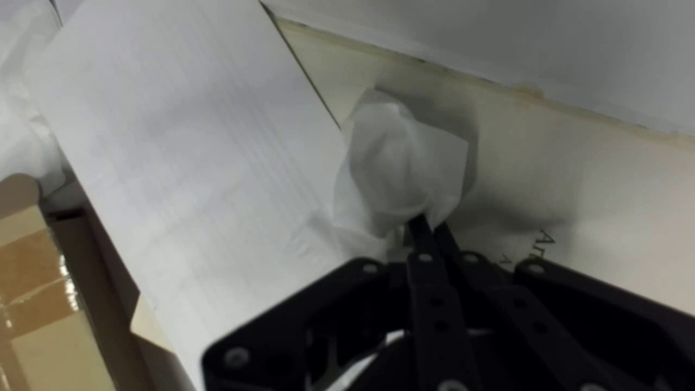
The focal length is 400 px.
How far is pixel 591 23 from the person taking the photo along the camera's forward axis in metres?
0.15

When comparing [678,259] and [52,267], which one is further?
[52,267]

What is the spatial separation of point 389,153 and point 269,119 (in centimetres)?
6.3

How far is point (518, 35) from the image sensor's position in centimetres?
15.8

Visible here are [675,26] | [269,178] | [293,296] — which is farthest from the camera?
[269,178]

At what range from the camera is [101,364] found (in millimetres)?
197

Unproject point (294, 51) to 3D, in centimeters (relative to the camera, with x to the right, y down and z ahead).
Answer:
(-2.6, -6.7, 18.4)

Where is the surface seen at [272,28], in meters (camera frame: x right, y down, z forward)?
(-0.036, -0.078, 0.184)

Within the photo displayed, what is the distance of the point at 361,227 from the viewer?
0.541ft

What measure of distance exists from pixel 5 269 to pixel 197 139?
0.386ft

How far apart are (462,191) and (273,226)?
0.295 ft

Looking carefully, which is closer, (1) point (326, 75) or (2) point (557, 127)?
(2) point (557, 127)

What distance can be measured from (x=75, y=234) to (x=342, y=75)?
0.20m

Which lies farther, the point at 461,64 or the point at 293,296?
the point at 461,64

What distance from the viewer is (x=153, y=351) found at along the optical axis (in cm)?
25.5

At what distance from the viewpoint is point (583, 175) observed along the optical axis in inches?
6.32

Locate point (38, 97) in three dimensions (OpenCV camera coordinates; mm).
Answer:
(-168, -54, 215)

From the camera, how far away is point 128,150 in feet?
0.68

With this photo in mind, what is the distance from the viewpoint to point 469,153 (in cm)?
17.1

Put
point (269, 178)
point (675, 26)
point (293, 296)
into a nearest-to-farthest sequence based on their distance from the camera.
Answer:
1. point (293, 296)
2. point (675, 26)
3. point (269, 178)

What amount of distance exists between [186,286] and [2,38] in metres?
0.23

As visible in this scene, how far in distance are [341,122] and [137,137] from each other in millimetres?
108

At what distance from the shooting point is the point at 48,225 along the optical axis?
203 millimetres
